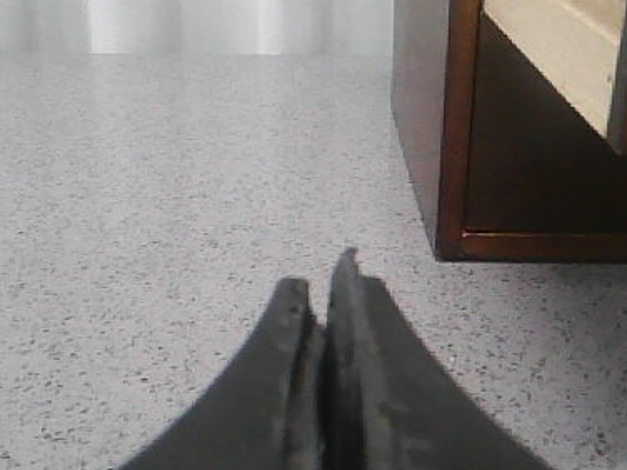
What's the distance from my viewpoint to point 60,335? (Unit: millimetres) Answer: 323mm
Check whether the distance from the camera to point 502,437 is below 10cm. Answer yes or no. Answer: yes
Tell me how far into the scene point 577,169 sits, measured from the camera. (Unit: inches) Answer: 14.0in
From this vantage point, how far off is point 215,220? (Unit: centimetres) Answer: 42.0cm
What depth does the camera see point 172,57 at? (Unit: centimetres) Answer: 76.7cm
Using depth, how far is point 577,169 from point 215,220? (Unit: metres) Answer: 0.179m
